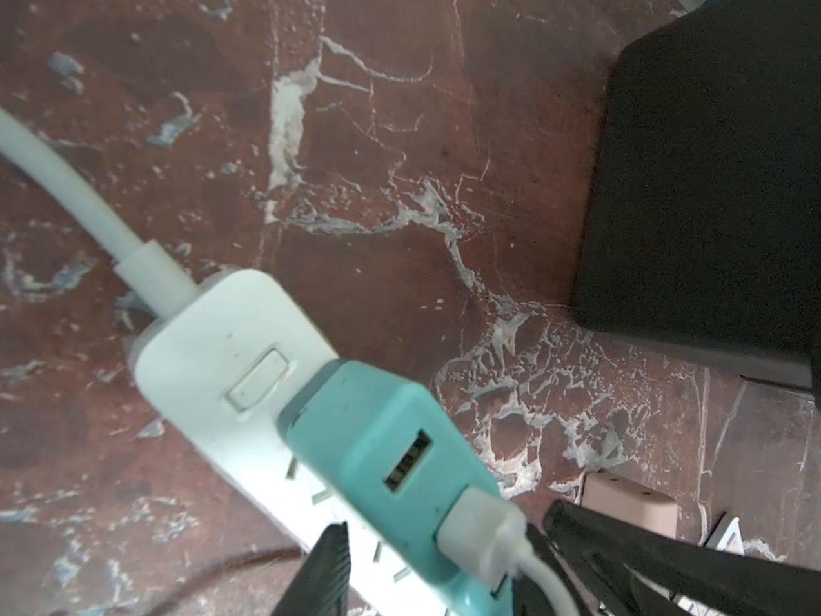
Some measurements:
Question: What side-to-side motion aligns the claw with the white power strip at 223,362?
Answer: 5.2 cm to the left

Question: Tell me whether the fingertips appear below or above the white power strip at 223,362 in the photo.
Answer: below

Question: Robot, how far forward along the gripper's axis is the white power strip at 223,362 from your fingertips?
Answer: ~2.9 cm

